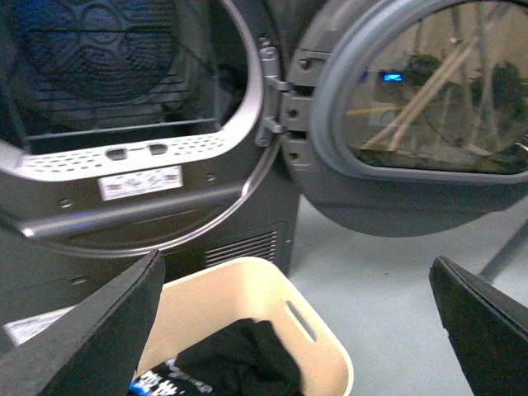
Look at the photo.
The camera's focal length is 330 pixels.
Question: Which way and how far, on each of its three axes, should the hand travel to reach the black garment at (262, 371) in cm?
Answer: 1.0 centimetres to the left, 37.0 centimetres down, 20.5 centimetres forward

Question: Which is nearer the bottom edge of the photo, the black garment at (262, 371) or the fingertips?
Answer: the black garment at (262, 371)

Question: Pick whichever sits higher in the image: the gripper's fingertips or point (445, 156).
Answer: point (445, 156)

